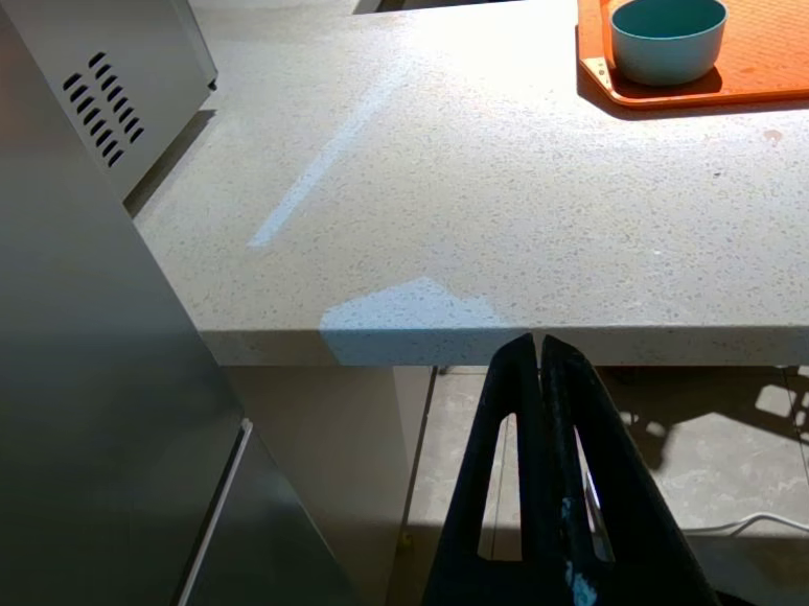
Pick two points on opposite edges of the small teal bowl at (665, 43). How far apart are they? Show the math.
Physical span ≈ 9.9 cm
Edges: (613, 43), (720, 43)
Span in pixels = 720 - 613 = 107 px
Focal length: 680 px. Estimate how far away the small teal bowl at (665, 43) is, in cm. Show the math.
Distance = focal length × physical span / span in pixels = 680 × 9.9 / 107 = 62.9 cm
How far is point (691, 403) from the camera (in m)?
1.402
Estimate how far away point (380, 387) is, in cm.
107.5
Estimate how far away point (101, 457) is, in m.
0.334
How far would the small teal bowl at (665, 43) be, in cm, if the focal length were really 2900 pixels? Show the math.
Distance = focal length × physical span / span in pixels = 2900 × 9.9 / 107 = 268.3 cm
